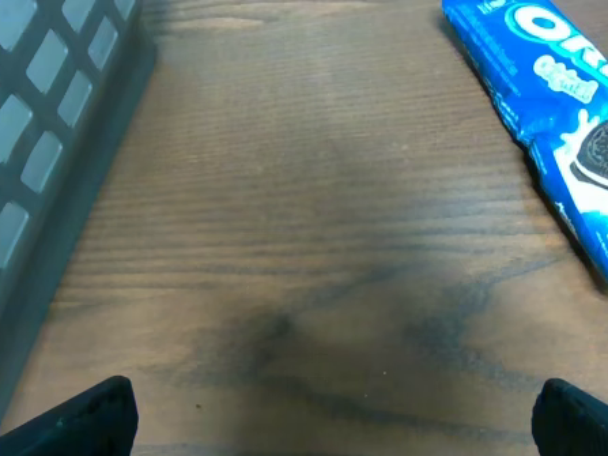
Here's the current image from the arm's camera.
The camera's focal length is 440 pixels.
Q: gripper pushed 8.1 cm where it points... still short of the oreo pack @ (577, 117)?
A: yep
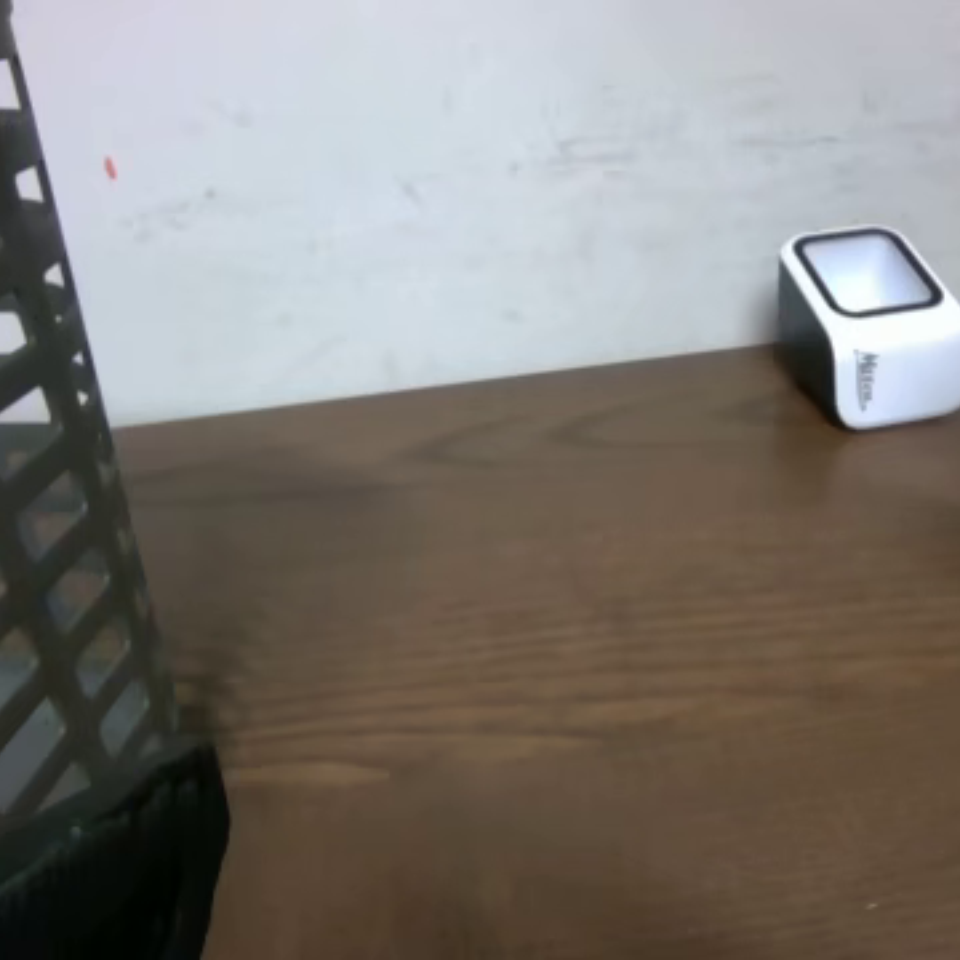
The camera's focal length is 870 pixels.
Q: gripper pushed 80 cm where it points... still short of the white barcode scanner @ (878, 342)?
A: nope
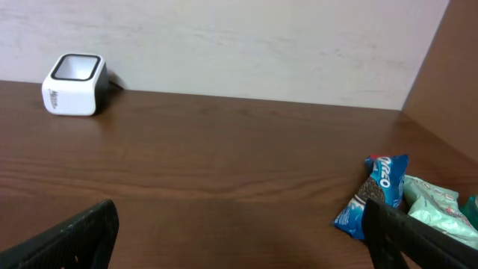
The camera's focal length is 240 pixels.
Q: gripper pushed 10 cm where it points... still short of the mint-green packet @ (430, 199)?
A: yep
